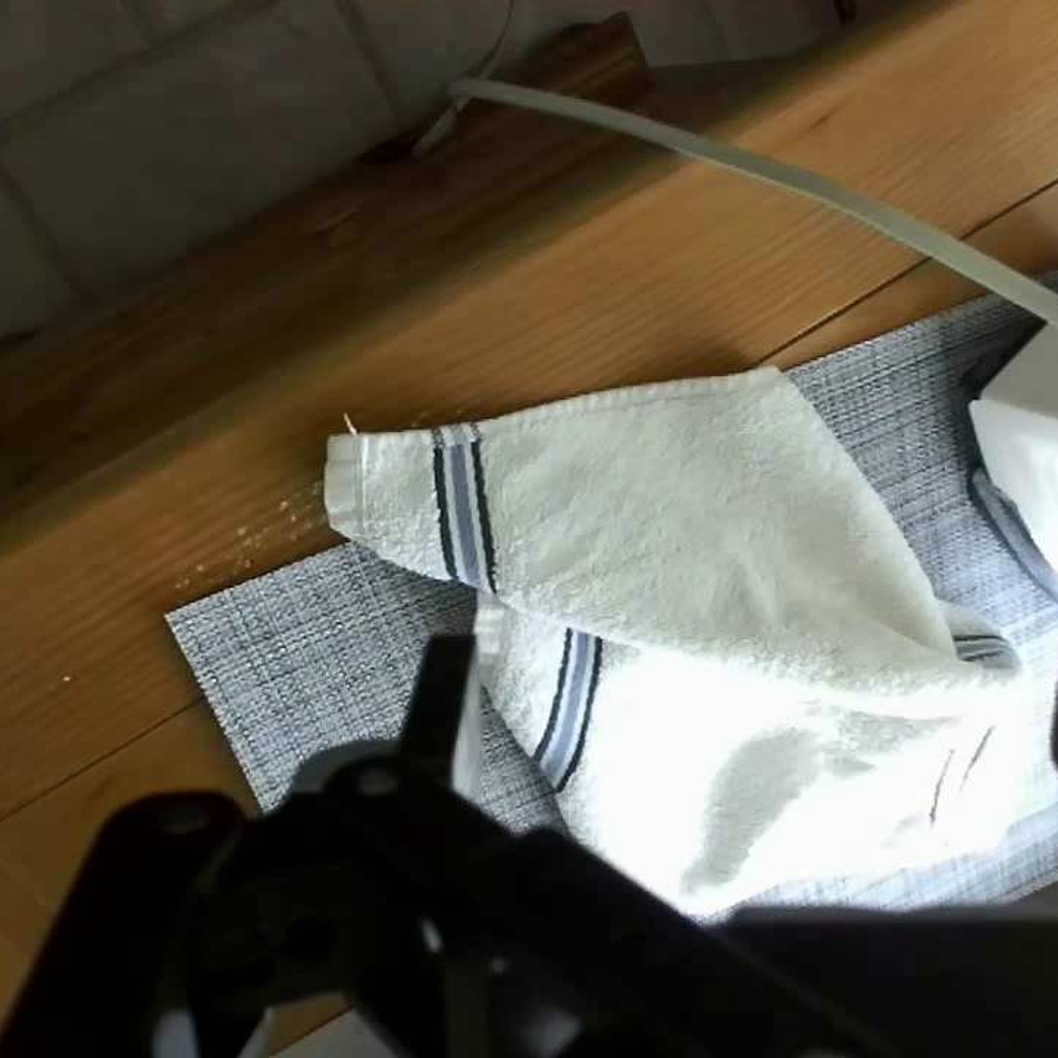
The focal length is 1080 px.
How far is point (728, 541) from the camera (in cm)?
39.9
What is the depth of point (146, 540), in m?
0.356
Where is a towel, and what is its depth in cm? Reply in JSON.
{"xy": [781, 732], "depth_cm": 45.6}
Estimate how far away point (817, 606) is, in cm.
40.7
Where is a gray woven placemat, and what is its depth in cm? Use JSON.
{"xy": [304, 641], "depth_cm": 38.6}
